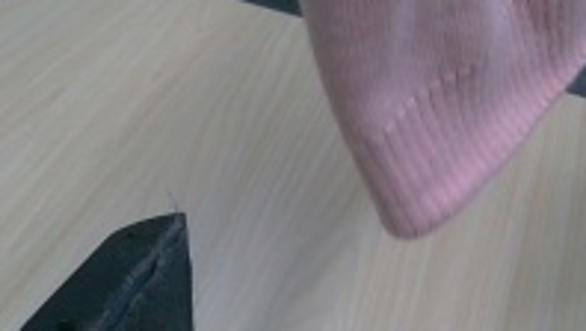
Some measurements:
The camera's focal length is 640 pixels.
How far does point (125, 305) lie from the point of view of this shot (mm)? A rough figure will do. About 75 mm.
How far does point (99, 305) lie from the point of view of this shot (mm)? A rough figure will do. About 72 mm.
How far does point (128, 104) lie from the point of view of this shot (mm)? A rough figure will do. About 487 mm.
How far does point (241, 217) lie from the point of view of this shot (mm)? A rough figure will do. About 415 mm.
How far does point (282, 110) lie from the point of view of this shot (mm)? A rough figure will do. About 487 mm.
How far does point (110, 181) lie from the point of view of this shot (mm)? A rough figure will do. About 434 mm.
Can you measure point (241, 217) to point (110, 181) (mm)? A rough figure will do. About 91 mm.
